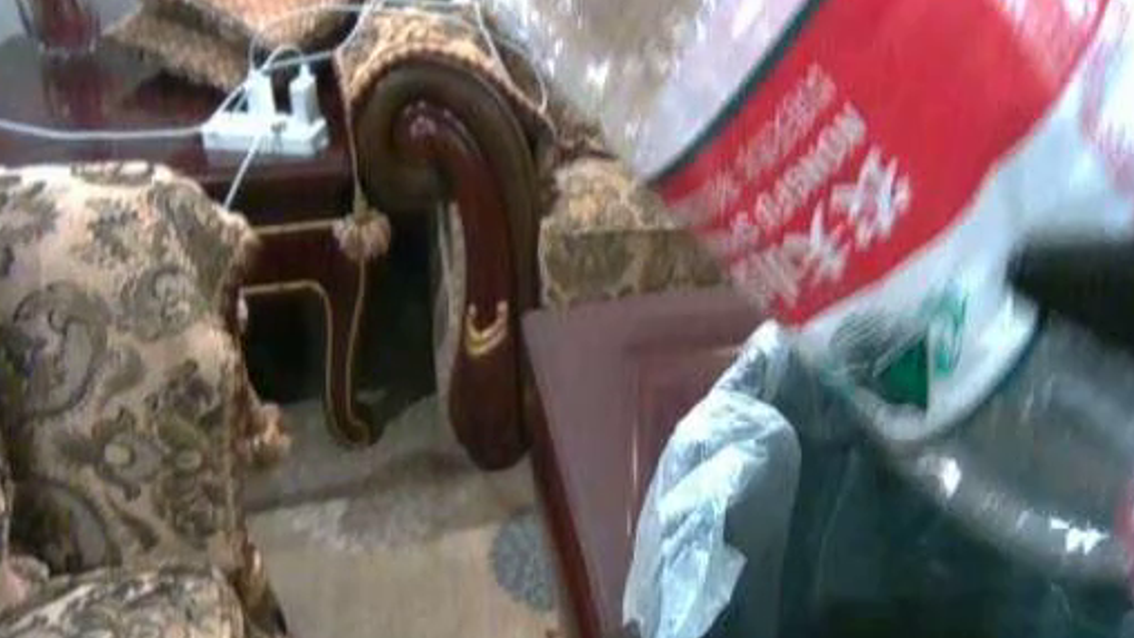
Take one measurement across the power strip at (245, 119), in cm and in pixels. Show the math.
Physical span ≈ 20.4 cm
Opposite edges: (204, 125), (317, 109)
Span in pixels = √((317 - 204)² + (125 - 109)²) = 114 px
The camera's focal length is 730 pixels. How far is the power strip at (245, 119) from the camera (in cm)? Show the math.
Distance = focal length × physical span / span in pixels = 730 × 20.4 / 114 = 130.6 cm
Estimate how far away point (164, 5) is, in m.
1.45
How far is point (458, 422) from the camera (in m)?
1.49
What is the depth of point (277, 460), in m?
1.06
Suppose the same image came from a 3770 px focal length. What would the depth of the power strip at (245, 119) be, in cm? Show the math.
Distance = focal length × physical span / span in pixels = 3770 × 20.4 / 114 = 674.6 cm
